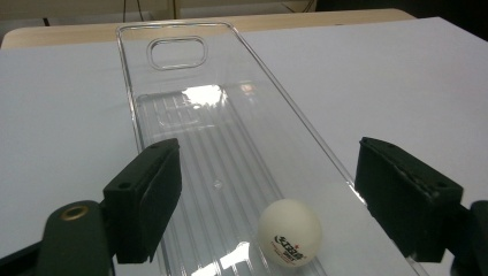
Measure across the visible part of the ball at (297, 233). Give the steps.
Physical size ≈ 3.7 cm
Edge pixels: (258, 233), (320, 233)
Apparent size = 320 − 258 = 62 px
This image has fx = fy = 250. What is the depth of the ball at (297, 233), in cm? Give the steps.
Distance from the camera = focal length × physical size ÷ apparent size = 250 × 3.7 ÷ 62 = 14.9 cm
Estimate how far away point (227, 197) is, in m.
0.20
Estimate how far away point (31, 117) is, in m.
0.22
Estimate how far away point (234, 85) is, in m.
0.29
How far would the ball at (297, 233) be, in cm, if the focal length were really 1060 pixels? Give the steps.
Distance from the camera = focal length × physical size ÷ apparent size = 1060 × 3.7 ÷ 62 = 63.3 cm
